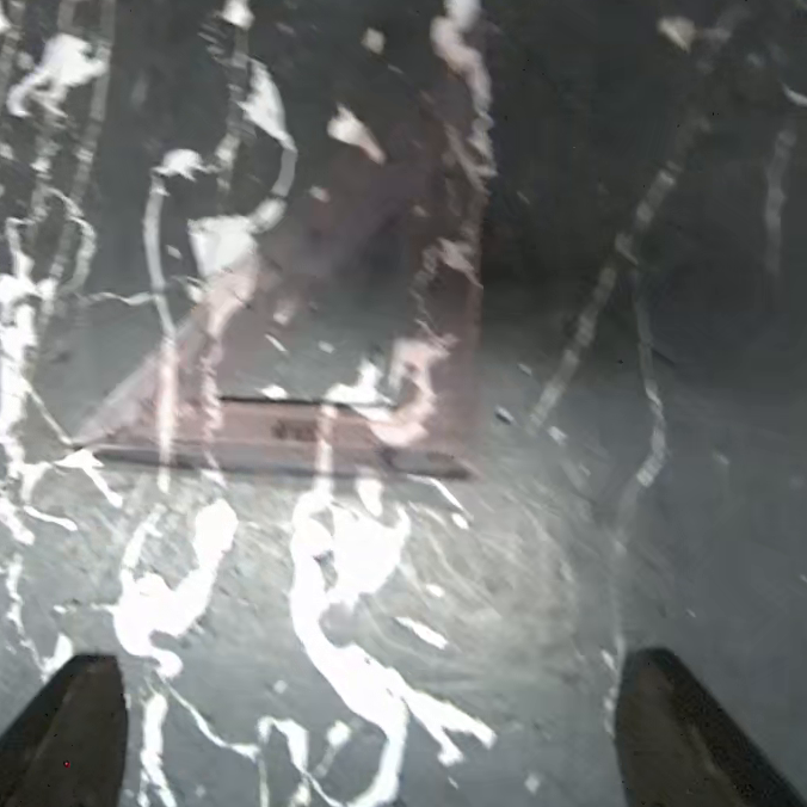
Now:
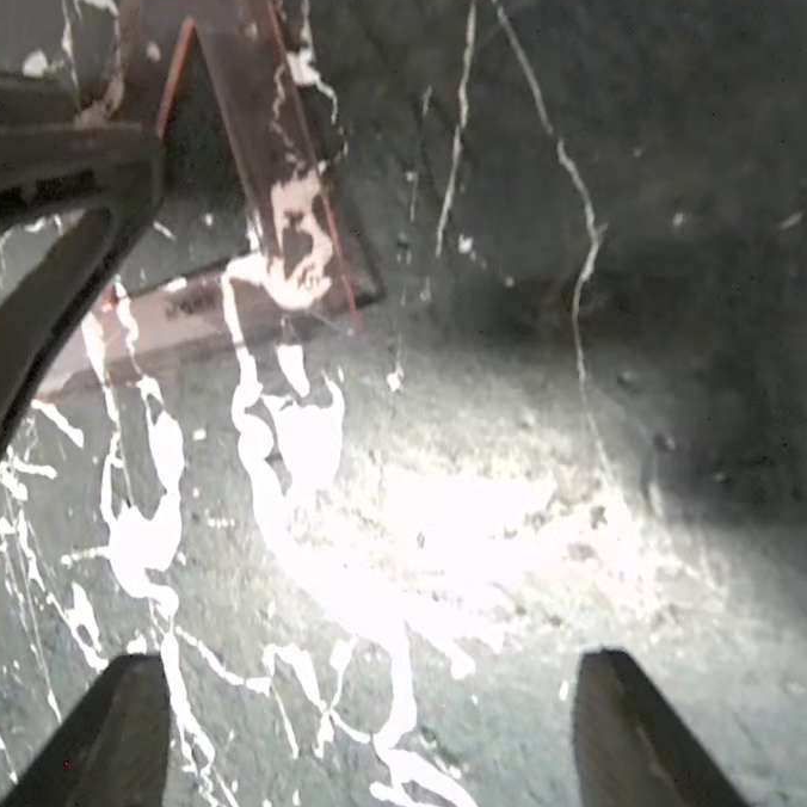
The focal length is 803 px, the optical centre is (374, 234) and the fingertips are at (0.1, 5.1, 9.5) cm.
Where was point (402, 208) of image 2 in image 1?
[510, 390]
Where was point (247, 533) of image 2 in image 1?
[277, 617]
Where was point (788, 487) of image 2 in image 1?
[743, 659]
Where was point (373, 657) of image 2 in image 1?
[369, 738]
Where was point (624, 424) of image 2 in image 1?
[639, 592]
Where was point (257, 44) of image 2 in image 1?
[421, 224]
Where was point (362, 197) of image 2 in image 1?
[478, 373]
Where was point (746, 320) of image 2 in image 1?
[748, 540]
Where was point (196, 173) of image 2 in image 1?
[325, 306]
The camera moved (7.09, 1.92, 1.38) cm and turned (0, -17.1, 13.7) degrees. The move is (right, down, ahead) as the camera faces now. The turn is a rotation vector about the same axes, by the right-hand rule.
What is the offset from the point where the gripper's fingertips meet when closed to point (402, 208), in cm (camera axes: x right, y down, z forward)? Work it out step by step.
Same point in image 1: (510, 390)
Lens distortion: small
Corrected for the turn = (510, 390) rotated by (0, 17.1, -13.7) degrees = (815, 336)
Parallax in x = 815 - 402 = 413 px
Pixels from centre = 815 - 374 = 441 px
Depth = (focal length · move right - pixels from centre · move ahead) / parallax = (803 · 7.09 - 441 · 1.38) / 413 = (5693.27 - 608.58) / 413 = 5084.69 / 413 = 12.3 cm
Right of the camera = (x - centre x) · depth / focal length = (402 - 374) · 12.3 / 803 = 0.4 cm
Down from the camera = (y - centre y) · depth / focal length = (208 - 234) · 12.3 / 803 = -0.4 cm
From the fingertips = (right, down, depth) - fingertips = (0.4, -0.4, 12.3) - (0.1, 5.1, 9.5) = (0.3, -5.5, 2.8) cm
Between the fingers? no
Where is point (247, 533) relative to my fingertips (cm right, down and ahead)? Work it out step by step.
Same point in image 1: (277, 617)
Lens distortion: small
Corrected for the turn = (277, 617) rotated by (0, 17.1, -13.7) degrees = (613, 610)
Parallax in x = 613 - 247 = 366 px
Pixels from centre = 613 - 374 = 239 px
Depth = (focal length · move right - pixels from centre · move ahead) / parallax = (803 · 7.09 - 239 · 1.38) / 366 = (5693.27 - 329.82) / 366 = 5363.45 / 366 = 14.7 cm
Right of the camera ≈ -2.3 cm
Down from the camera ≈ 5.1 cm
From the fingertips = (right, down, depth) - fingertips = (-2.3, 5.1, 14.7) - (0.1, 5.1, 9.5) = (-2.4, 0.0, 5.2) cm
Between the fingers? no
